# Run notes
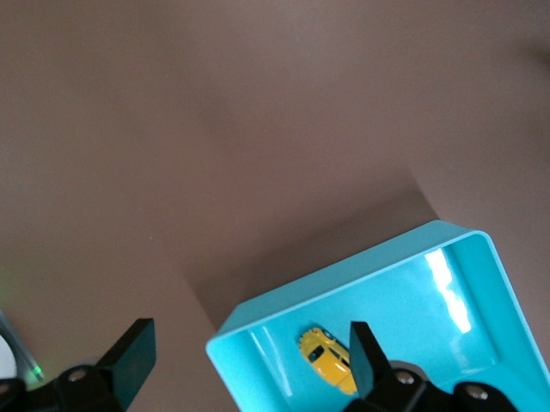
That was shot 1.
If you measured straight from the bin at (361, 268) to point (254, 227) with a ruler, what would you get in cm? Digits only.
15.0
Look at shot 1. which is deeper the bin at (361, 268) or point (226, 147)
point (226, 147)
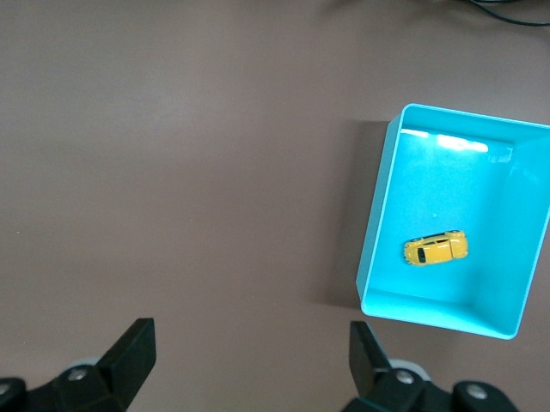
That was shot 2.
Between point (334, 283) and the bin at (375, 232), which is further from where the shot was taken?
point (334, 283)
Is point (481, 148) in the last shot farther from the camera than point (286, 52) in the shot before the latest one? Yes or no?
Yes
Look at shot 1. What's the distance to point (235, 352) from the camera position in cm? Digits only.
41.5
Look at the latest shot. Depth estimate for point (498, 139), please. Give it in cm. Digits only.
55.4
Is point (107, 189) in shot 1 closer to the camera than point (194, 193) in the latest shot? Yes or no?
Yes
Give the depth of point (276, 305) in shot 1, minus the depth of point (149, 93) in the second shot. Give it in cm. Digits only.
-20.9
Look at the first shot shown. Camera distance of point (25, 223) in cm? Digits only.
47.4
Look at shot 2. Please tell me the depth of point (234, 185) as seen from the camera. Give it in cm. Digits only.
59.5
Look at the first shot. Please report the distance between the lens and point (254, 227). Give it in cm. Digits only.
44.2
